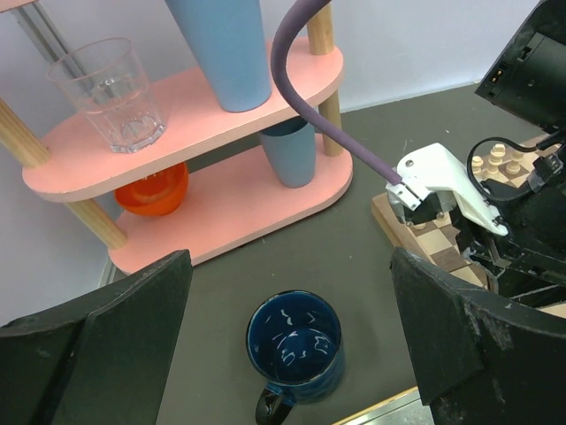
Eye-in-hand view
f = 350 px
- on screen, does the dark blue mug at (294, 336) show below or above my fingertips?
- Below.
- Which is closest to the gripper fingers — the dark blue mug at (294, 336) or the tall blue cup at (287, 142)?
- The dark blue mug.
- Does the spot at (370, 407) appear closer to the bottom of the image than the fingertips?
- Yes.
